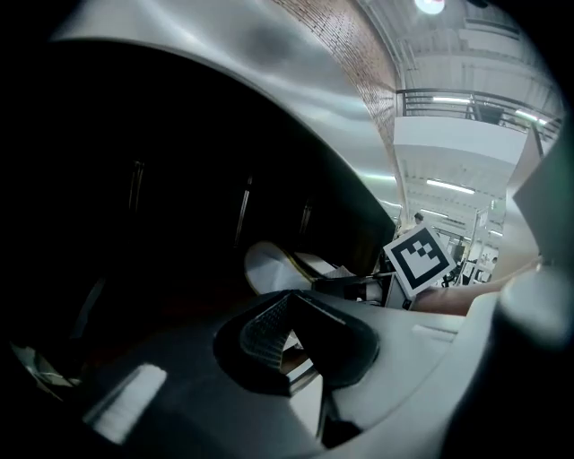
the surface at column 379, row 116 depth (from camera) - 121.5 centimetres
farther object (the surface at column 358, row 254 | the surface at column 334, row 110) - The surface at column 358, row 254
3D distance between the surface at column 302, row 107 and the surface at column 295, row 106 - 0.6 centimetres
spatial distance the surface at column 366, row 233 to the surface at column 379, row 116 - 178.4 centimetres
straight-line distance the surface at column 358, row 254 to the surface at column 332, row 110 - 54.9 centimetres
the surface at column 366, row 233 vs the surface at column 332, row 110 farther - The surface at column 366, row 233
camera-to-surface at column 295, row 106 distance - 6.4 centimetres
